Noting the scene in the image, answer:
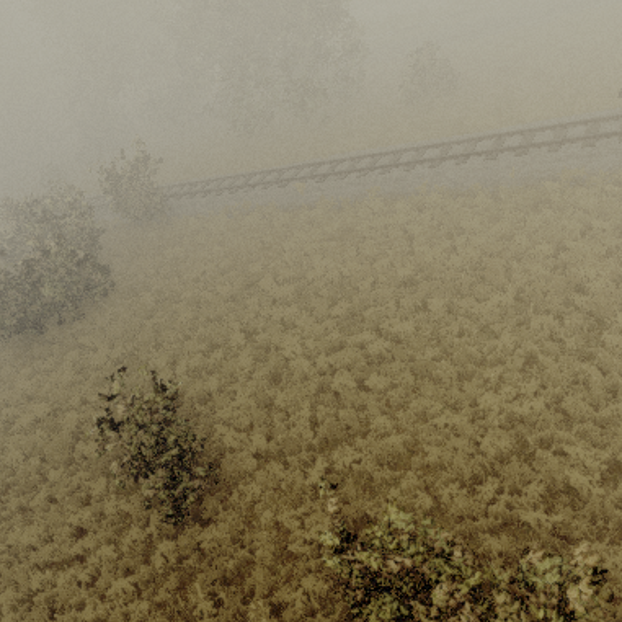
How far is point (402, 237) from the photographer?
18.6 m

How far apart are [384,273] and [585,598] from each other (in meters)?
13.1

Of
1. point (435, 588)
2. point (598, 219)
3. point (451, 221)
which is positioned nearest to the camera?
point (435, 588)

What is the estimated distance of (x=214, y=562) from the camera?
945 centimetres

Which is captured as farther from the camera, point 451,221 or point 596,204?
point 451,221

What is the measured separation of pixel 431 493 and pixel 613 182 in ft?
41.3

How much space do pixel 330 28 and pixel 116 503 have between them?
29.4 m

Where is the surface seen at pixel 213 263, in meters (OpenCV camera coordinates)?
(-4.03, -1.90, 20.85)

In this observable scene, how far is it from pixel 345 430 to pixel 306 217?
12.0 meters

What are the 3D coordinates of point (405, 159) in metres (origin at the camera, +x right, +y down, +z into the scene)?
(3.94, -6.51, 23.30)

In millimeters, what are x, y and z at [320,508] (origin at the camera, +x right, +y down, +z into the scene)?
(156, 3943, 10371)

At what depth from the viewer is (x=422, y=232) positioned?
58.9 feet

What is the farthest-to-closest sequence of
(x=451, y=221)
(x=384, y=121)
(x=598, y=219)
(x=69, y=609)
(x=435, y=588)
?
(x=384, y=121)
(x=451, y=221)
(x=598, y=219)
(x=69, y=609)
(x=435, y=588)

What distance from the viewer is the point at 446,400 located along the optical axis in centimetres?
1211

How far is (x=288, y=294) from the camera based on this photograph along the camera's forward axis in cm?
1748

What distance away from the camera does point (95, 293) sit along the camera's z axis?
2202 cm

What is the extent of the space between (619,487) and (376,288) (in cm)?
865

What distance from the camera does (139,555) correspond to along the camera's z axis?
1036cm

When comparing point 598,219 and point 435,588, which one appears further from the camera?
point 598,219

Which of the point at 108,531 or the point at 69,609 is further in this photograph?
the point at 108,531

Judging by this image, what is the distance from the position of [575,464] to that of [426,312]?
5825 millimetres
